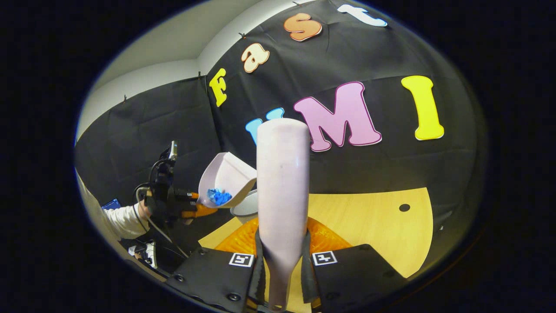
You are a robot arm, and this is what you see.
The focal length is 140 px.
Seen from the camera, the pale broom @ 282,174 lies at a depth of 0.086 meters.
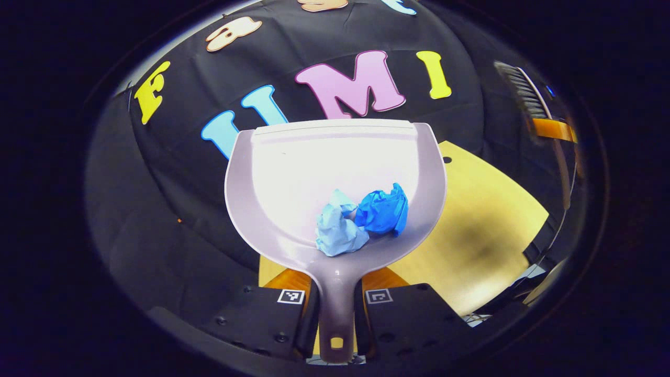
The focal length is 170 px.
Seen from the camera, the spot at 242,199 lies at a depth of 0.131 meters.
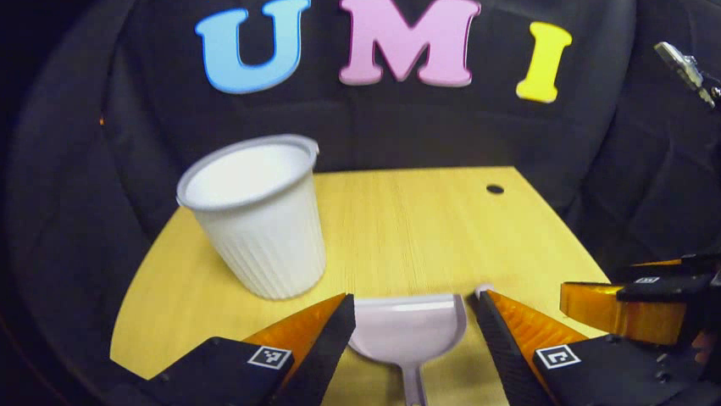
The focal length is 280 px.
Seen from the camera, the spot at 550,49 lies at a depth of 0.325 meters.
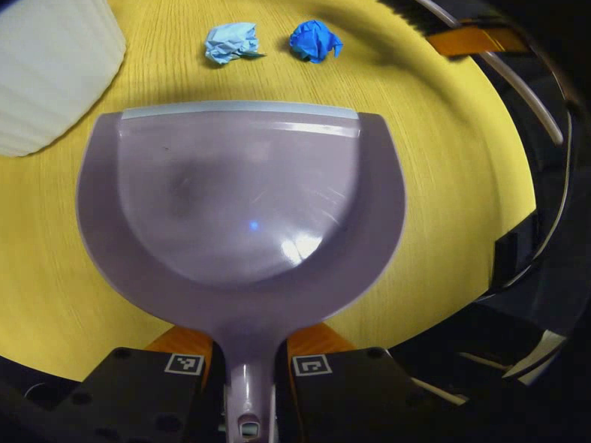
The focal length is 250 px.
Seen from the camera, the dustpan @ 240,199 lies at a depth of 0.144 meters.
